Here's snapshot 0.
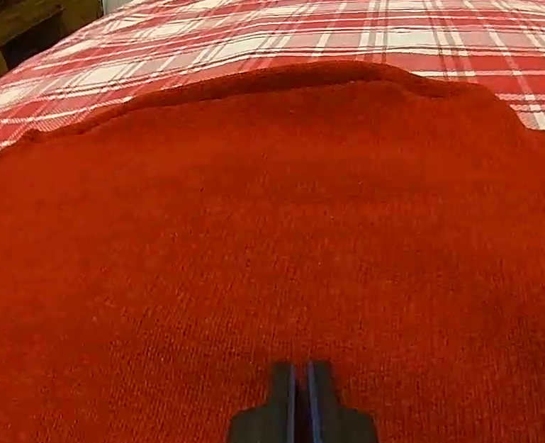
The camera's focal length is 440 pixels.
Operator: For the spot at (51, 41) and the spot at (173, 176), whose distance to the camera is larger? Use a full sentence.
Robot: In terms of distance to the camera, between the spot at (51, 41) and the spot at (173, 176) the larger belongs to the spot at (51, 41).
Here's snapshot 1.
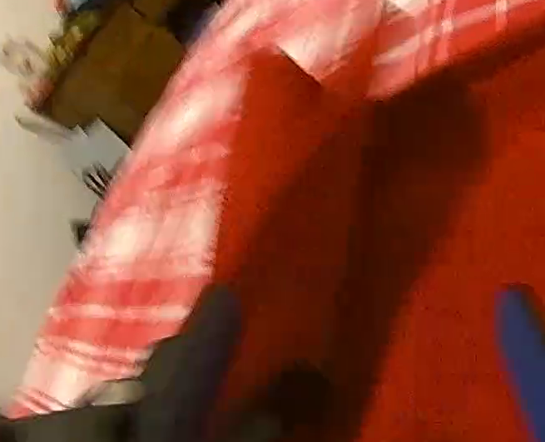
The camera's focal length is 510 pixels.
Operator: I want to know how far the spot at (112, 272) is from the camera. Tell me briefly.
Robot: The scene depth at the spot at (112, 272) is 51 centimetres.
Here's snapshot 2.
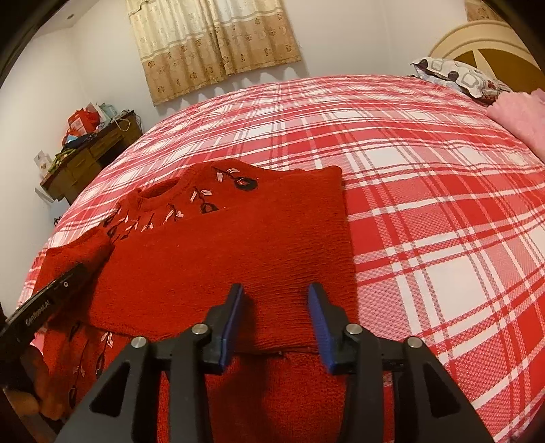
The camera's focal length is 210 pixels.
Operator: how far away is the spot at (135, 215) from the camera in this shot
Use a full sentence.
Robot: The spot at (135, 215) lies at roughly 23 centimetres from the camera.
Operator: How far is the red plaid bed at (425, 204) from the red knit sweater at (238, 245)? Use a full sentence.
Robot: Measured point to point, the red plaid bed at (425, 204) and the red knit sweater at (238, 245) are 16 centimetres apart.
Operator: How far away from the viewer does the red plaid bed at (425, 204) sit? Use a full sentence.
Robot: The red plaid bed at (425, 204) has a depth from the camera of 15 centimetres.
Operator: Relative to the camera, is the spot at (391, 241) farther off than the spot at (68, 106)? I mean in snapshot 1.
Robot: No
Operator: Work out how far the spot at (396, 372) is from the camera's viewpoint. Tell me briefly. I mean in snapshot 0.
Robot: The spot at (396, 372) is at a depth of 11 centimetres.
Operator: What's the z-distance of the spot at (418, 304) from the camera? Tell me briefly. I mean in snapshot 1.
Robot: The spot at (418, 304) is at a depth of 19 centimetres.
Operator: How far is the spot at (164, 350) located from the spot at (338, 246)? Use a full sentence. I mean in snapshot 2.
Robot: The spot at (338, 246) lies at a distance from the spot at (164, 350) of about 11 centimetres.
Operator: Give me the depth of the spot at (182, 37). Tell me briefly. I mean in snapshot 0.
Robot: The depth of the spot at (182, 37) is 49 centimetres.
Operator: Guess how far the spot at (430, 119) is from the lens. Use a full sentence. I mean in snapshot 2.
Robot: The estimated depth of the spot at (430, 119) from the camera is 27 centimetres.
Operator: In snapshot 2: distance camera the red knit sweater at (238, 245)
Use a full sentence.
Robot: The photo places the red knit sweater at (238, 245) at a depth of 15 centimetres.
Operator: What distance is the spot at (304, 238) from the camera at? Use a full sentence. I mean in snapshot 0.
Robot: The z-distance from the camera to the spot at (304, 238) is 16 centimetres.
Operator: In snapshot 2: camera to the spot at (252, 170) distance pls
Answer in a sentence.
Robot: The distance between the camera and the spot at (252, 170) comes out to 22 centimetres.
